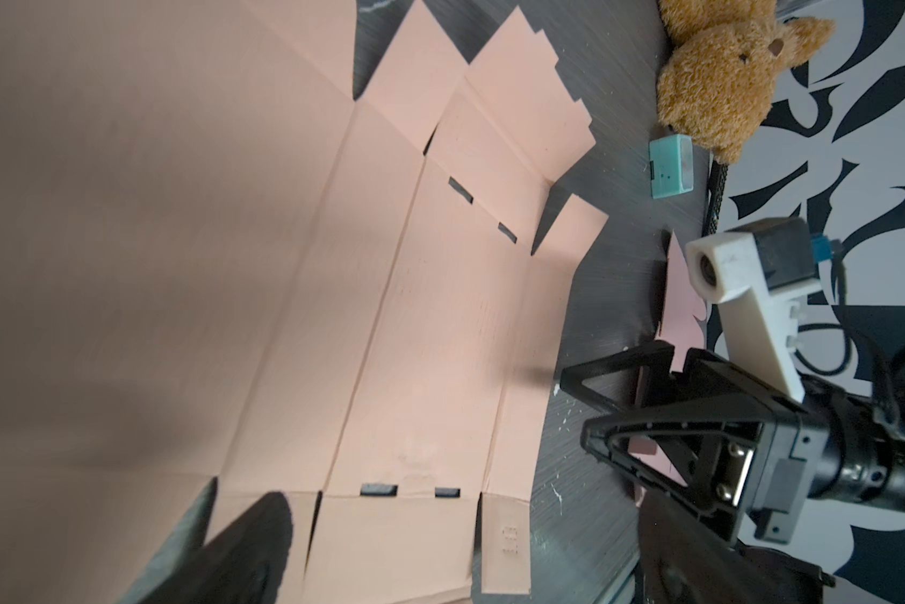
Question: I need to point straight at the teal cube clock. How much left/right, how much up/down? Report lengths in millimeters.
Answer: Right by 236 mm, up by 51 mm

Question: gripper has to go left to reach the box @ 244,294? Answer yes or no.
Answer: Yes

Question: Please tell me the depth of the box @ 244,294 as seen from the camera. Report lengths in millimeters.
Answer: 123 mm

